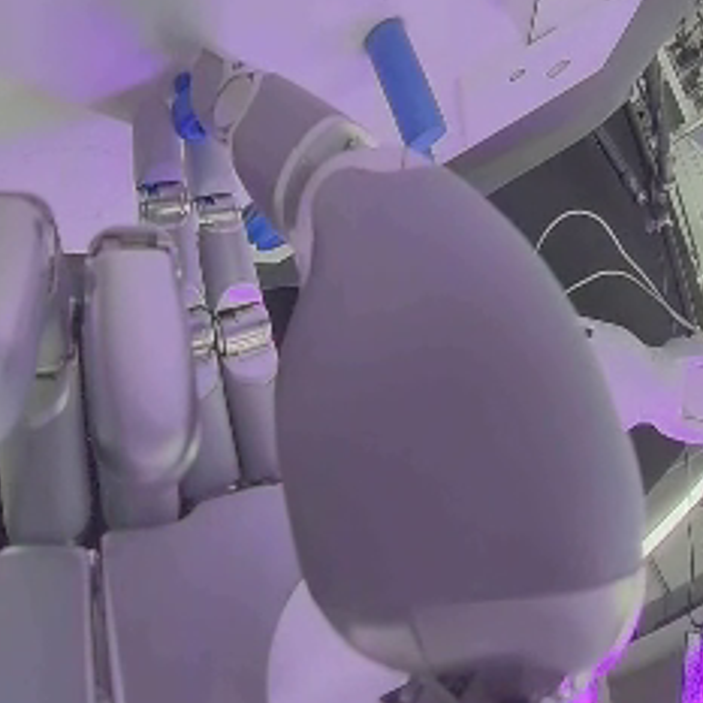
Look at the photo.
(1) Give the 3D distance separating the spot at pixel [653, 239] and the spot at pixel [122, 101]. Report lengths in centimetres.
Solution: 88.8 centimetres
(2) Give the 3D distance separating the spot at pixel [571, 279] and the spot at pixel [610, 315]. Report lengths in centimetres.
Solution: 10.0 centimetres
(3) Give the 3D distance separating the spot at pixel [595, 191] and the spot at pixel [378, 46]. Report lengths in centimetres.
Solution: 75.0 centimetres
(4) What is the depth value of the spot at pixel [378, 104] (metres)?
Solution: 0.202 metres
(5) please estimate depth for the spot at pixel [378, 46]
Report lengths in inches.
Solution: 5.0 inches
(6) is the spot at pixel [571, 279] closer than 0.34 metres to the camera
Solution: no
